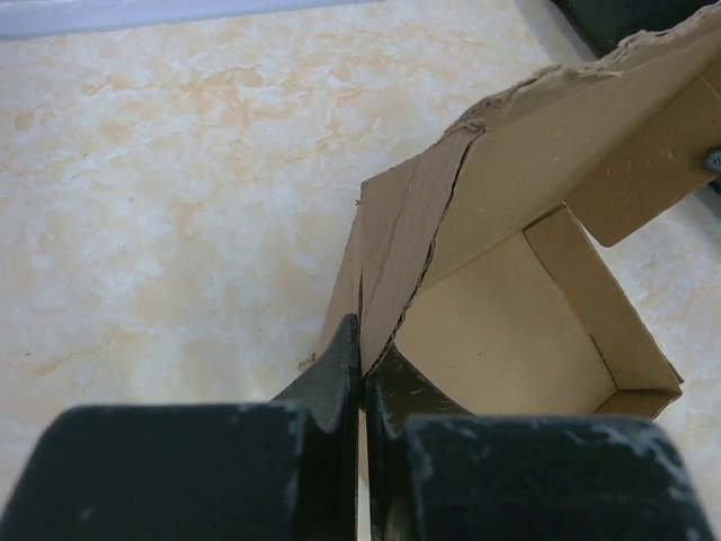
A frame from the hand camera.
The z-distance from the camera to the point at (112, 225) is 36.8 cm.
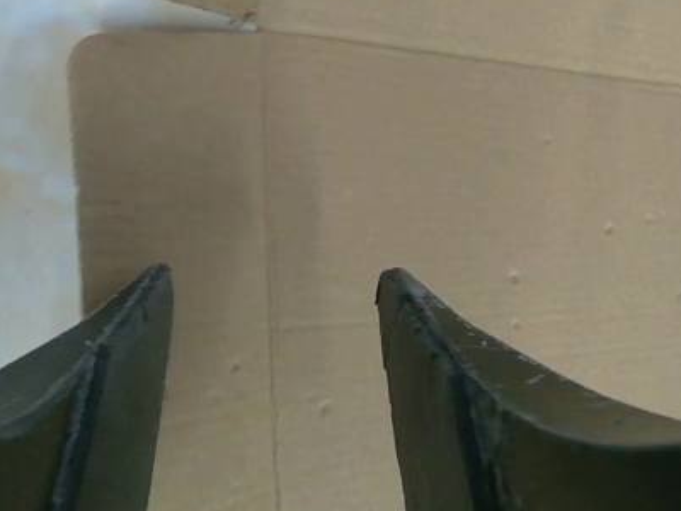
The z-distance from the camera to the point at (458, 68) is 21.5 cm.
